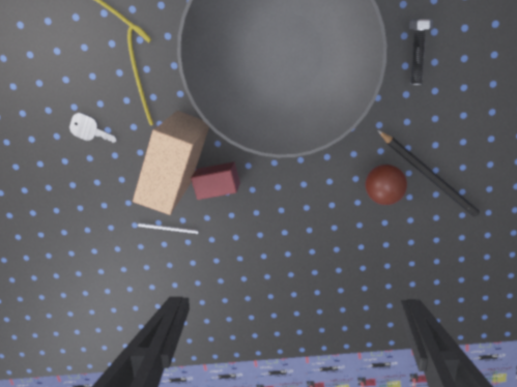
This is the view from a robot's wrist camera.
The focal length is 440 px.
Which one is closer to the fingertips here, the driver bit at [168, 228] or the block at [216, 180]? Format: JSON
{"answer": "block"}

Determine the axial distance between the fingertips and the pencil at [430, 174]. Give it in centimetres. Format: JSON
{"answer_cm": 31.8}

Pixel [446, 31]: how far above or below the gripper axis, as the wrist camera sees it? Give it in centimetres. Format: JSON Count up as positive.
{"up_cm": 6.4}

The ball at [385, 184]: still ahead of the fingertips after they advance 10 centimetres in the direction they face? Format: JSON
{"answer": true}

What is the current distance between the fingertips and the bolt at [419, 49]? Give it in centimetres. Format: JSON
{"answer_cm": 34.1}

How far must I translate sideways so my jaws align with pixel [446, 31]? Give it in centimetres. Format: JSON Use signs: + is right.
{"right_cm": 14.5}

